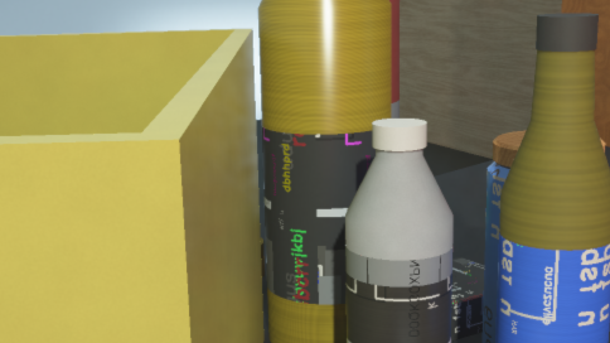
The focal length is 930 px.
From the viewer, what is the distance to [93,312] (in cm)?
24.0

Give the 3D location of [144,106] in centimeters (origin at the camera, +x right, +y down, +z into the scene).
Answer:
(-10.7, -4.3, 62.0)

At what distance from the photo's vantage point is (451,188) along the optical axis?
1.10 metres

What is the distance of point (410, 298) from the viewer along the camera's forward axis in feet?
1.67

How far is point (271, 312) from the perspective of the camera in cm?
65.0

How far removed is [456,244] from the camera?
883 mm

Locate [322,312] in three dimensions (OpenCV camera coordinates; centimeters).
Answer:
(1.1, 9.4, 62.2)

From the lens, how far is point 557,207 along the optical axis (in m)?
0.47

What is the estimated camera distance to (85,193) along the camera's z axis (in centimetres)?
23.3

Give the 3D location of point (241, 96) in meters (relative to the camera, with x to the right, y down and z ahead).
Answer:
(-0.033, -0.038, 0.480)

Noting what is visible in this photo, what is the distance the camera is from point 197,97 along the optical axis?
30.2 cm

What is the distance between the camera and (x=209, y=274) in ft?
0.97
